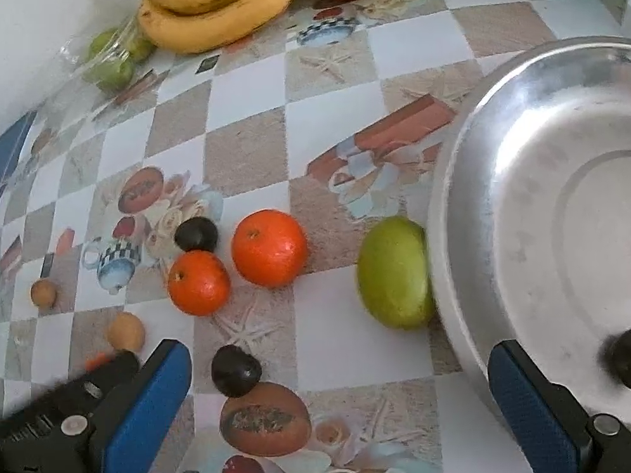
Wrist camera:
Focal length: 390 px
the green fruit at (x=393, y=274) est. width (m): 0.03
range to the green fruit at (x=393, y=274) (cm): 16
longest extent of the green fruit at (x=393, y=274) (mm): 48
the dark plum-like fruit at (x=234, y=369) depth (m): 0.18
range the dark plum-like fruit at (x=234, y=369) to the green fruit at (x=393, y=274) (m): 0.09
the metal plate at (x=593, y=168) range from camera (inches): 7
